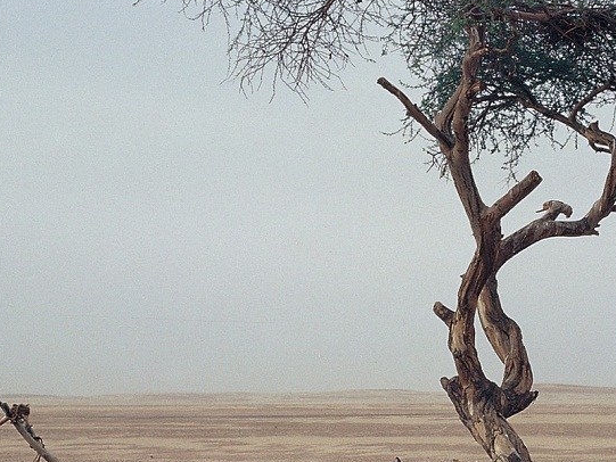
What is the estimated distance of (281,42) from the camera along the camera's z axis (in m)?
12.4

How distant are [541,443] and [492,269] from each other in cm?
2827

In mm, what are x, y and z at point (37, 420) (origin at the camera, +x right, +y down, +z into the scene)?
(-14709, 10334, 70103)

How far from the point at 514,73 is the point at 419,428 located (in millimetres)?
39497

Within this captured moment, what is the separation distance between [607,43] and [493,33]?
110 centimetres

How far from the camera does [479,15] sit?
11090mm

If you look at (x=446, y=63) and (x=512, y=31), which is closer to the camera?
(x=512, y=31)

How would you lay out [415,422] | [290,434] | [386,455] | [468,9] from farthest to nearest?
[415,422] > [290,434] > [386,455] > [468,9]

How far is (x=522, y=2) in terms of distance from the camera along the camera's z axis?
11240 mm

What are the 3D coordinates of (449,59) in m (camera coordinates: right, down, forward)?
(1.47, -1.78, 13.04)

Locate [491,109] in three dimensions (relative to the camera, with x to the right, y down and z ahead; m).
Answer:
(1.93, -1.28, 13.18)

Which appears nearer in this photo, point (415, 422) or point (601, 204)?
point (601, 204)

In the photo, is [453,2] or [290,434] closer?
[453,2]

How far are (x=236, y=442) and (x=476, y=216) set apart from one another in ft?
104

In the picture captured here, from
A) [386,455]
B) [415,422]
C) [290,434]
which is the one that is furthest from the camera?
[415,422]

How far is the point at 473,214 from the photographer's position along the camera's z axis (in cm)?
1086

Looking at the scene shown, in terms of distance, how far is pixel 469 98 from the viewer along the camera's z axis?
1084 cm

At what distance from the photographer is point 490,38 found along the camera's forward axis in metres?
11.5

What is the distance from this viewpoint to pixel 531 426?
51.2 meters

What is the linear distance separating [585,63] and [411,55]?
178 cm

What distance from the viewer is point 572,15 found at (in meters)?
11.3

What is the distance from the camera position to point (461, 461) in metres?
28.0

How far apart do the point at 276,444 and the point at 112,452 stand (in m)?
5.29
